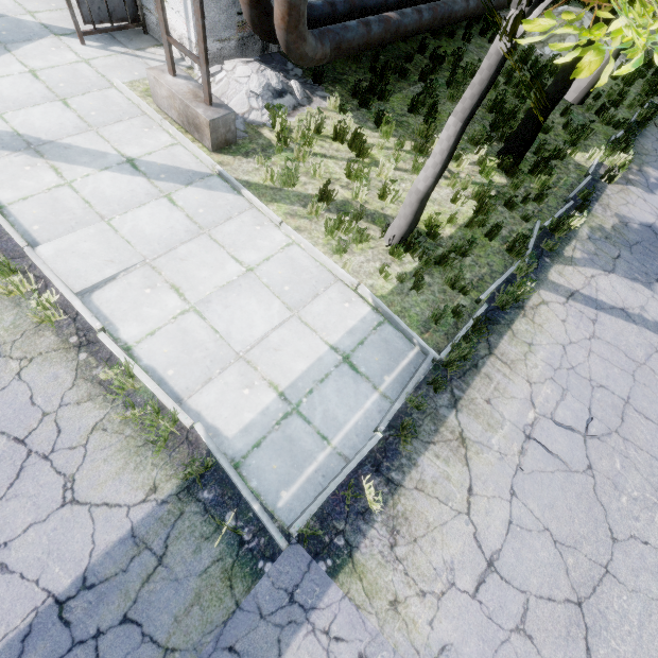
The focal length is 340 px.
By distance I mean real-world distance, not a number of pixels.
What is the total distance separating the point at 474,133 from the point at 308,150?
14.5 feet

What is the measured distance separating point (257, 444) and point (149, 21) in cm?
955

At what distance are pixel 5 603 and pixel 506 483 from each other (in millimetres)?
5333

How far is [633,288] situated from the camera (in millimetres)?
6888

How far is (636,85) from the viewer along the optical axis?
42.7 feet

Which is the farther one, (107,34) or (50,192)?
(107,34)

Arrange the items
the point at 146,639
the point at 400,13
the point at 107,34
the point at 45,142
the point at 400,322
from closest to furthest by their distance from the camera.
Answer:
1. the point at 146,639
2. the point at 400,322
3. the point at 45,142
4. the point at 107,34
5. the point at 400,13

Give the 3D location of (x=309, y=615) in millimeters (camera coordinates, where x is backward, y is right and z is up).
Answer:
(-3355, -192, -2824)

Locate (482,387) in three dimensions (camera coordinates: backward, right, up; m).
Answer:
(-5.02, 2.28, -0.87)

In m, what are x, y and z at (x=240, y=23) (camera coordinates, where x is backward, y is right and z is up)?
(-7.49, -1.95, 6.71)

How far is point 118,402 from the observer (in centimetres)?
393

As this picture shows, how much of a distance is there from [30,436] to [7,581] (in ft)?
4.20

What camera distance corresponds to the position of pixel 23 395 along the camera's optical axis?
3.80 metres

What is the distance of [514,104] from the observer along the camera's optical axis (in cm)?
920

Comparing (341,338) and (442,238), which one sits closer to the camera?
(341,338)

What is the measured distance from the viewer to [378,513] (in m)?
3.92

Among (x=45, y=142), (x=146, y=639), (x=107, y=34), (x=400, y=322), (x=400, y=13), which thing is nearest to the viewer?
(x=146, y=639)

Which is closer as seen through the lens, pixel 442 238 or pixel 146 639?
pixel 146 639

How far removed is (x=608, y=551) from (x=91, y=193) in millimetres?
8775

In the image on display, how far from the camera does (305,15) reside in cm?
601

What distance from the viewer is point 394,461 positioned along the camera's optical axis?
4.25 meters

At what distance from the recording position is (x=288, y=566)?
11.5ft

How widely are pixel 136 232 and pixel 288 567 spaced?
4.90m
